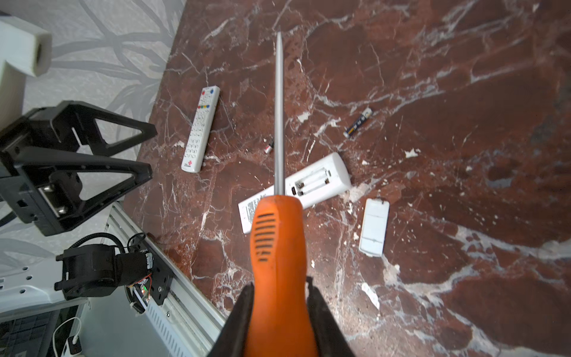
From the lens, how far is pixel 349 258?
24.9 cm

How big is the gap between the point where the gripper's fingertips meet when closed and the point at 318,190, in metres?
0.184

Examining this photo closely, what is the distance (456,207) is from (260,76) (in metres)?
0.355

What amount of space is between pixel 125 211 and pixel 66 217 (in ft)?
1.762

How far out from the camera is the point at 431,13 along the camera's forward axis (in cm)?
24.5

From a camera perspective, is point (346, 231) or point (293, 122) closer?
point (346, 231)

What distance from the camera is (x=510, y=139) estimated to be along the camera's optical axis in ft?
0.624

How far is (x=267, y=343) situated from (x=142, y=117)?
0.794 m

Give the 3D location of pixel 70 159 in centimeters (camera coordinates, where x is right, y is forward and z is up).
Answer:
(-15.9, 15.4, 1.5)

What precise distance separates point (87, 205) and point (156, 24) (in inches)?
27.75

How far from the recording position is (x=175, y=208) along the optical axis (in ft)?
1.537

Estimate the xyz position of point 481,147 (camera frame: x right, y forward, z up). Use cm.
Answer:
(20.2, 20.0, 3.0)

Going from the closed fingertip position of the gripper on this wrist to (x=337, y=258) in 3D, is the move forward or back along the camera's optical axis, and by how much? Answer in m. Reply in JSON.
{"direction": "forward", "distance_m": 0.162}

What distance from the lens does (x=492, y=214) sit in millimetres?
188

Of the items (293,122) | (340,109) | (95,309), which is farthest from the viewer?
(95,309)

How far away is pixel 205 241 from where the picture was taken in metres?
0.396

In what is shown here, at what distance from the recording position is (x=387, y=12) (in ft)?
0.899

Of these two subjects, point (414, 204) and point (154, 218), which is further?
point (154, 218)

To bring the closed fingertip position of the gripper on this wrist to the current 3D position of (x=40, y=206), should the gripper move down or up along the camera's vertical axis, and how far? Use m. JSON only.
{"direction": "up", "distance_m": 0.032}

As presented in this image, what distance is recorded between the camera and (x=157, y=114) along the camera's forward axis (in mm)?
605

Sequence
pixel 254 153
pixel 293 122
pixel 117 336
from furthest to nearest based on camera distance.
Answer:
pixel 117 336 → pixel 254 153 → pixel 293 122

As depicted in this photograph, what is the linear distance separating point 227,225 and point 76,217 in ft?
0.715

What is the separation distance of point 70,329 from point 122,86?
30.27 inches

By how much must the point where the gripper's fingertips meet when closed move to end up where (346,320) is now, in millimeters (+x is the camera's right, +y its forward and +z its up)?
(82, 144, -106)

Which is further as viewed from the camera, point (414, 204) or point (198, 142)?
point (198, 142)

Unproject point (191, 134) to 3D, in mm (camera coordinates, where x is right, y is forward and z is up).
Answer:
(-192, 445, 95)

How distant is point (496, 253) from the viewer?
18.2cm
